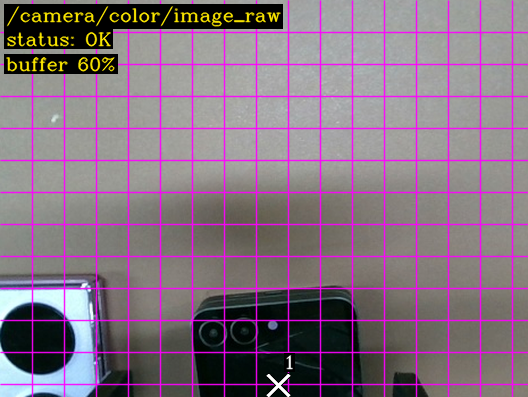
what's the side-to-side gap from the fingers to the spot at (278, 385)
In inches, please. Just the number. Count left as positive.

-0.2

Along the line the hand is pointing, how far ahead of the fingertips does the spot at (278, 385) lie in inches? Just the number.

1.0

